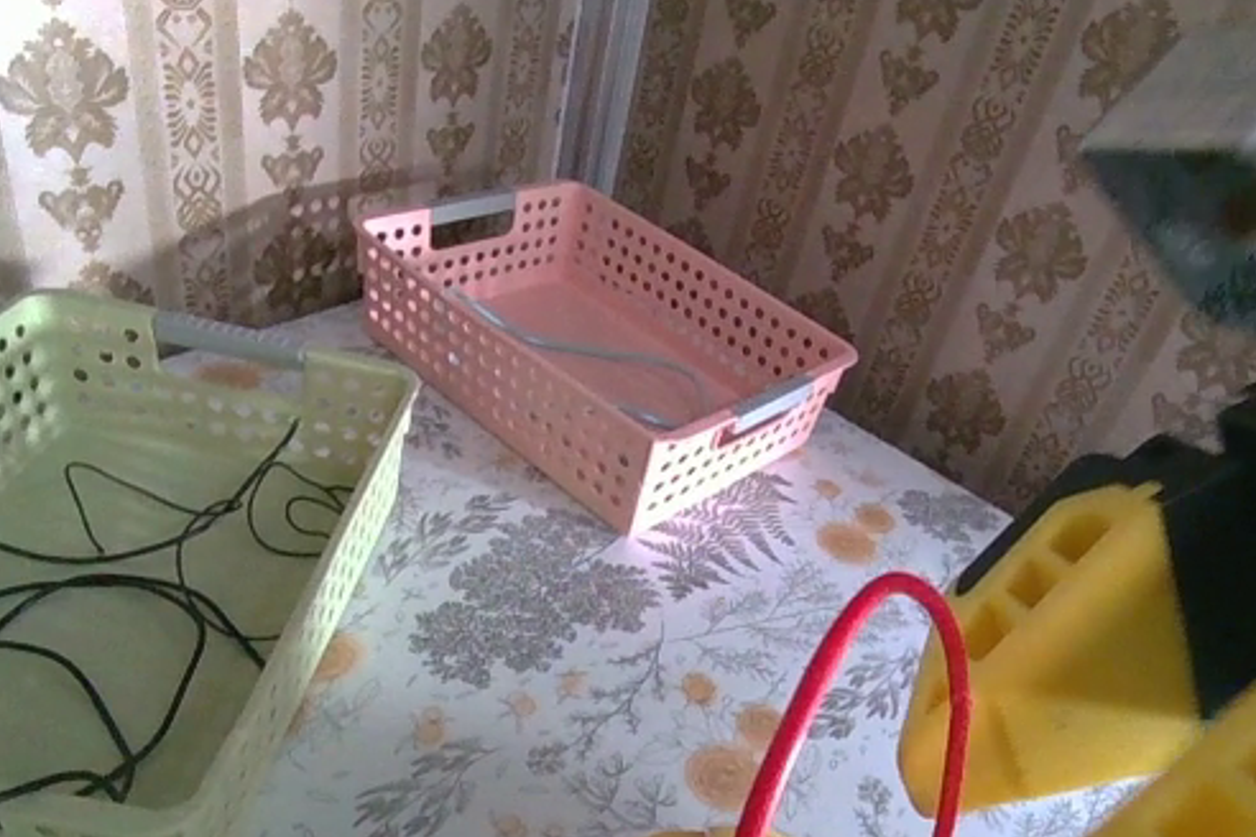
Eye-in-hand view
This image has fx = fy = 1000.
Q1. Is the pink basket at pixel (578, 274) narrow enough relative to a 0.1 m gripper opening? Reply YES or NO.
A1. NO.

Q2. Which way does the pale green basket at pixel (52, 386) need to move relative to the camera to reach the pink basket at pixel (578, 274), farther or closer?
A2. Farther.

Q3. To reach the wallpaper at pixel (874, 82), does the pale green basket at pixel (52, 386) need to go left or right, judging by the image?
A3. Right.

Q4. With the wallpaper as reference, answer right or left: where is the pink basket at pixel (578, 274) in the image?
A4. Left.

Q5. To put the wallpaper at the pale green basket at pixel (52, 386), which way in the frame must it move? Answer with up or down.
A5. Down.

